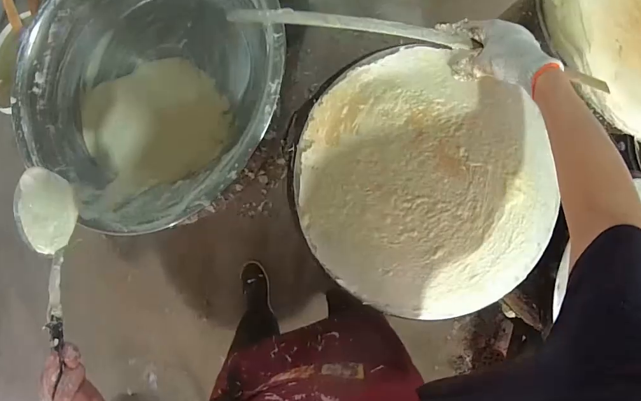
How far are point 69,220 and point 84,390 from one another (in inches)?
6.27

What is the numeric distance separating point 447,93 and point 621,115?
0.326 meters

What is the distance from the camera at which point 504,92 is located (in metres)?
0.503

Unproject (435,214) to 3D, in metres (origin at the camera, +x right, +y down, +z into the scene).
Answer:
(0.153, 0.017, 0.510)

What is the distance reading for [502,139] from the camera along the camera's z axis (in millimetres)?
506

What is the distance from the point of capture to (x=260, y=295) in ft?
3.870

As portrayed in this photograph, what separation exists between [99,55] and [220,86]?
29.8cm

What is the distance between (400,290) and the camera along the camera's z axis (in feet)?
1.705

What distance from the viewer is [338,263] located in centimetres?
51.8

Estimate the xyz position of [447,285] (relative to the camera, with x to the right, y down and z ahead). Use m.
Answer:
(0.179, 0.117, 0.522)

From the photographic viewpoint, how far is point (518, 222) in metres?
0.518

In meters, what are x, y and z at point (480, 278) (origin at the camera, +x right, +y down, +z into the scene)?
(0.229, 0.107, 0.522)

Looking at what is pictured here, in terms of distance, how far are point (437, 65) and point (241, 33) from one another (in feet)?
1.352

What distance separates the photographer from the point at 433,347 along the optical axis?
1372 millimetres

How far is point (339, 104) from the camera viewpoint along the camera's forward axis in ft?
1.660

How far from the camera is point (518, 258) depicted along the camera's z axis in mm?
524
